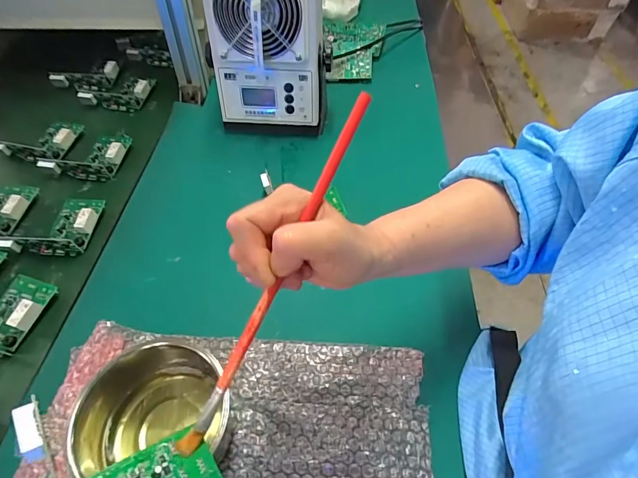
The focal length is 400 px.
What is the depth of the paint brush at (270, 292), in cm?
24.9
